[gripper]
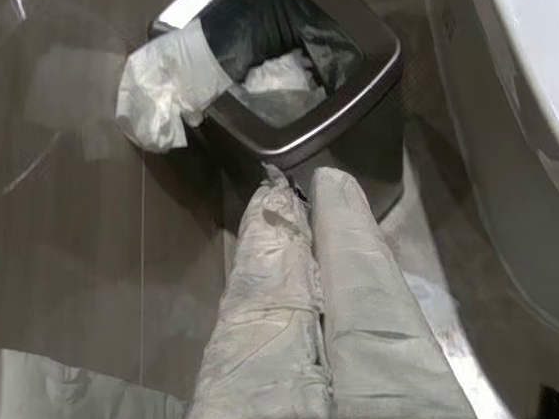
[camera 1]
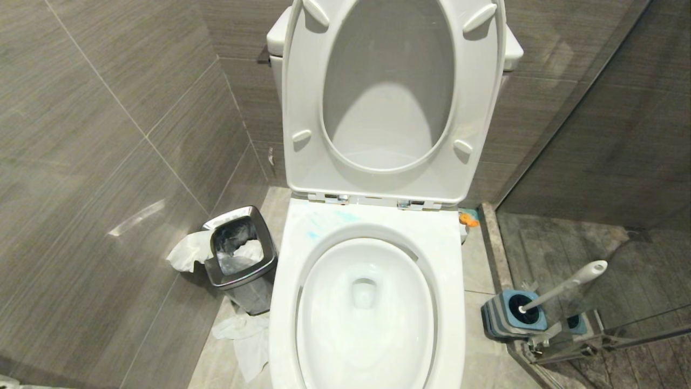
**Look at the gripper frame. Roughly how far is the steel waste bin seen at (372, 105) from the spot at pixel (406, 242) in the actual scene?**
0.284 metres

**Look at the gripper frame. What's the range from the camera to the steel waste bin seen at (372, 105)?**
0.598 metres

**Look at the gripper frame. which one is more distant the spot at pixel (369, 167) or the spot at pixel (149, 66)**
the spot at pixel (369, 167)

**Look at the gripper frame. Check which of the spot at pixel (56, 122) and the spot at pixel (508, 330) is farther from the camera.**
the spot at pixel (508, 330)

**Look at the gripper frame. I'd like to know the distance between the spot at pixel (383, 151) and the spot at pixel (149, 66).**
0.273 metres

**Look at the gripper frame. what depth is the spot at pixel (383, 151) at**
0.711 metres

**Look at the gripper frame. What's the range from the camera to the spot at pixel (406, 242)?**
0.835 metres

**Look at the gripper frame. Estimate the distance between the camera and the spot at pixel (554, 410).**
0.727 metres

